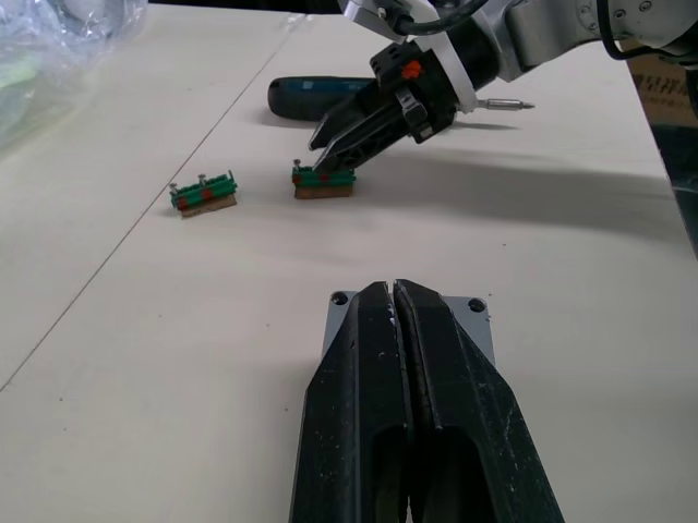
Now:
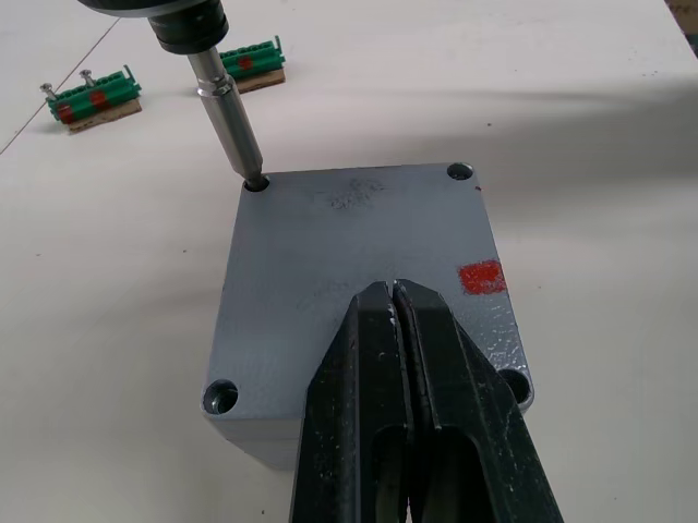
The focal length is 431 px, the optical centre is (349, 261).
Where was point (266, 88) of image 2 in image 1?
[339, 199]
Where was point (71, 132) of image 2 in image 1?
[183, 217]
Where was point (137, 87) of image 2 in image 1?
[235, 186]
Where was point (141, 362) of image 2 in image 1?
[235, 411]
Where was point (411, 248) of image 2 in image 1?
hidden
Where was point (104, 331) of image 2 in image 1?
[208, 384]
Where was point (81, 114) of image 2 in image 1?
[192, 205]
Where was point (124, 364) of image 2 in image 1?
[223, 411]
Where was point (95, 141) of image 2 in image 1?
[201, 227]
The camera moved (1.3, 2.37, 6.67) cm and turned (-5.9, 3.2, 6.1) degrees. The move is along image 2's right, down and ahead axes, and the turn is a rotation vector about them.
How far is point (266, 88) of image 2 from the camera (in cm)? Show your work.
Match in image 1: (339, 199)
Lens distortion: small
With the camera's turn undone = (339, 199) rotated by (5.9, -3.2, -6.1) degrees = (305, 155)
Disparity in y = 155 − 88 = 67 px
Pixels from centre = 155 − 261 = -106 px
Depth = (focal length × move down − pixels from centre × move ahead) / disparity = (431 × 2.37 − (-106) × 6.67) / 67 = (1021.47 − (-707.02)) / 67 = 1728.49 / 67 = 25.8 cm
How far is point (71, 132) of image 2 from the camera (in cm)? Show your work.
Match in image 1: (183, 217)
Lens distortion: small
With the camera's turn undone = (183, 217) rotated by (5.9, -3.2, -6.1) degrees = (146, 190)
Disparity in x = 146 − 71 = 75 px
Pixels from centre = 146 − 349 = -203 px
Depth = (focal length × move right − pixels from centre × move ahead) / disparity = (431 × 1.3 − (-203) × 6.67) / 75 = (560.3 − (-1354.01)) / 75 = 1914.31 / 75 = 25.5 cm
